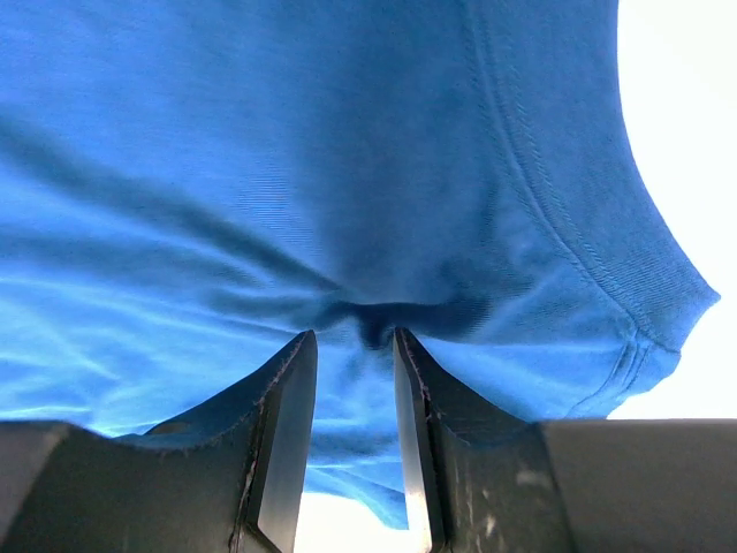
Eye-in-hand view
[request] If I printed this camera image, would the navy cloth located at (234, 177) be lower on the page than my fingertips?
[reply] No.
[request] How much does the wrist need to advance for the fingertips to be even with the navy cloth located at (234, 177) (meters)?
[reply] 0.015 m forward.
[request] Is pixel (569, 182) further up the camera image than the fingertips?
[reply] Yes.
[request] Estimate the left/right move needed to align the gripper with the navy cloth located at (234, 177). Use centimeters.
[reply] Best guess: 3.0 cm to the left.
